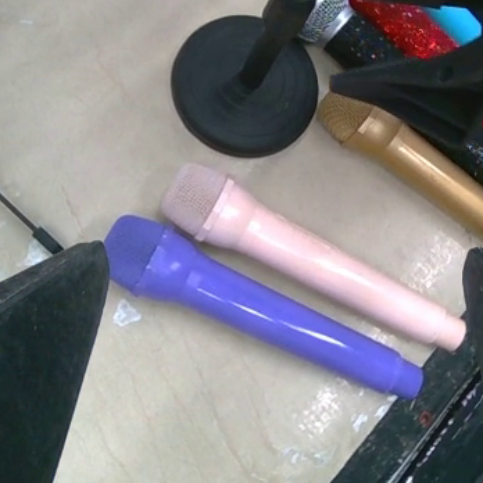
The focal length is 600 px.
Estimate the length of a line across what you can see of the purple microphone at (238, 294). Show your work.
Physical span: about 22.3 cm
Opposite edges: (105, 242), (412, 363)
Span in pixels = sqrt((412 - 105)^2 + (363 - 242)^2) = 330 px
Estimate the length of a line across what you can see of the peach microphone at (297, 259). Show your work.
Physical span: about 22.8 cm
Opposite edges: (172, 183), (445, 349)
Span in pixels = sqrt((445 - 172)^2 + (349 - 183)^2) = 320 px
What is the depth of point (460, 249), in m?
0.48
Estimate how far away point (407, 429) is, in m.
0.43
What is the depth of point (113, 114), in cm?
42.1
